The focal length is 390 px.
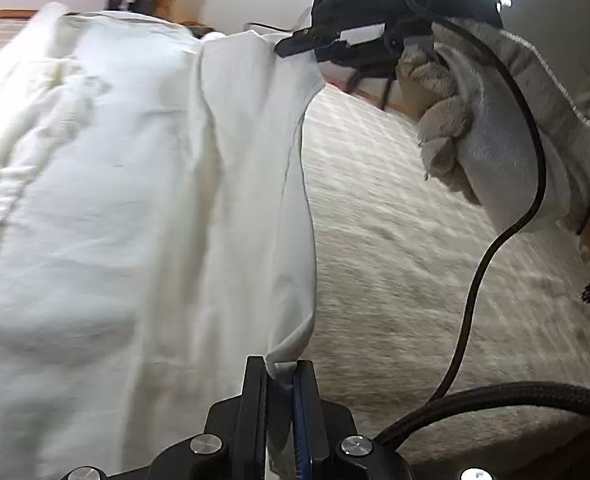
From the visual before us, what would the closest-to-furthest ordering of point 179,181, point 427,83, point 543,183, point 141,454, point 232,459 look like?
1. point 232,459
2. point 141,454
3. point 543,183
4. point 427,83
5. point 179,181

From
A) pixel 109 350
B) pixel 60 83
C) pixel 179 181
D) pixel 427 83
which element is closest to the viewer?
pixel 109 350

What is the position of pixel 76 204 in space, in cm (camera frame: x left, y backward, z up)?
(12.7, -20.4, 2.2)

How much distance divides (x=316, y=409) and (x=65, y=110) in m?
0.301

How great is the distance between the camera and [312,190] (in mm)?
330

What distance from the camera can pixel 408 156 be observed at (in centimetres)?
52.4

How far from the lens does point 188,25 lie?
21.62 inches

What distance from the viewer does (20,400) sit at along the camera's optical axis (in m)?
0.115

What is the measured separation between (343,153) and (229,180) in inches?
8.13

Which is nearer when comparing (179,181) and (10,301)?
(10,301)

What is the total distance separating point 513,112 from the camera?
184 mm

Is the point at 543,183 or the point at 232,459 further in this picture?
the point at 543,183

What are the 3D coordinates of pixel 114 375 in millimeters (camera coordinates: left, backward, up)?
(74, -143, -56)

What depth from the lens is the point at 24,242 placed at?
169 millimetres

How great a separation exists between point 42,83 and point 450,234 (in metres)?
0.424

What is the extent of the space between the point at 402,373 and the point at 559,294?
0.377 meters

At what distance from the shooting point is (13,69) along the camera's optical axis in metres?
0.266

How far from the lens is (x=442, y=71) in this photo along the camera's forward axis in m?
0.210

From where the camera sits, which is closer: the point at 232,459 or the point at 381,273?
the point at 232,459

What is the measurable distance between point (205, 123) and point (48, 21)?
0.861 ft

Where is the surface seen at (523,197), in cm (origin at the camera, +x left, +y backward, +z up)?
(-12.4, -18.6, 2.4)

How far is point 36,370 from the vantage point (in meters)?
0.127

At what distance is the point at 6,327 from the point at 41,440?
0.168ft
